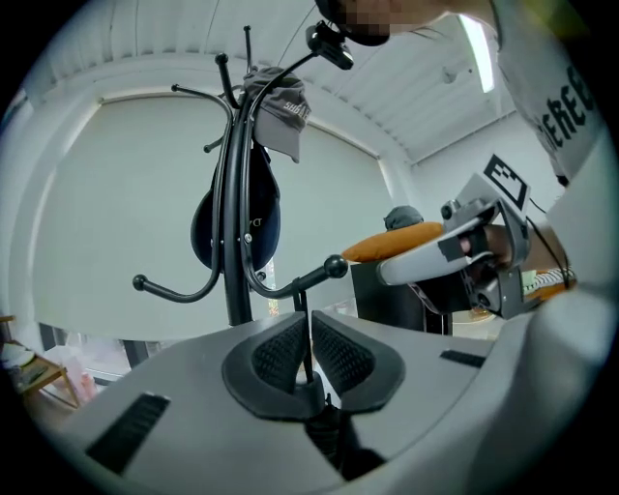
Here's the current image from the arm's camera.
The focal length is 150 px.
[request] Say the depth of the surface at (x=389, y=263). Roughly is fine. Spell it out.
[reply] One hundred twenty-one millimetres
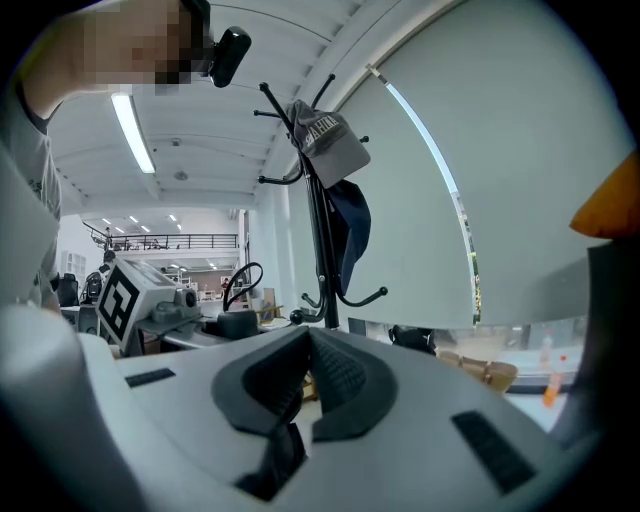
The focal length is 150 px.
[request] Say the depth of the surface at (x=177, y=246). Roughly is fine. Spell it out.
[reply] Two thousand seven hundred ninety-eight millimetres
